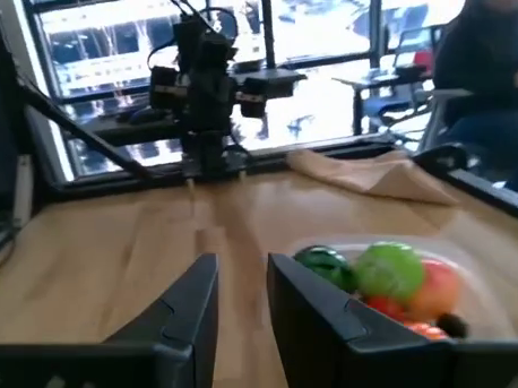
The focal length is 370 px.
**Question:** Fingertip proximity: the green ball at (389,270) or the orange ball at (434,300)?
Options: the green ball | the orange ball
**Answer:** the green ball

